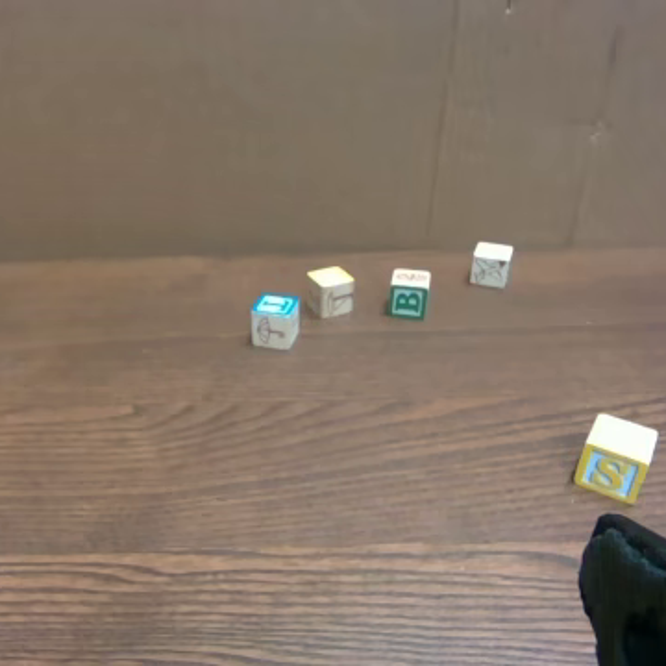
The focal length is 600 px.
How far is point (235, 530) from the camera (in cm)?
31.2
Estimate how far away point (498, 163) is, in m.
0.58
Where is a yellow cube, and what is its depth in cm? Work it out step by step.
Location: (616, 459)
Edge pixels: (603, 493), (629, 422)
Apparent size = √((629 - 603)² + (493 - 422)²) = 76 px
Actual size ≈ 4.1 cm
Distance = focal length · actual size / apparent size = 600 · 4.1 / 76 = 32.4 cm
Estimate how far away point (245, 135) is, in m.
0.58
